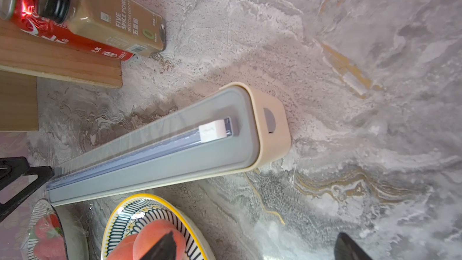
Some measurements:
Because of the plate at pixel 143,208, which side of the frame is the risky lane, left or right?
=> Left
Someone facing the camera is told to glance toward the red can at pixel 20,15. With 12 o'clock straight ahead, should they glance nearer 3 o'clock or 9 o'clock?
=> 3 o'clock
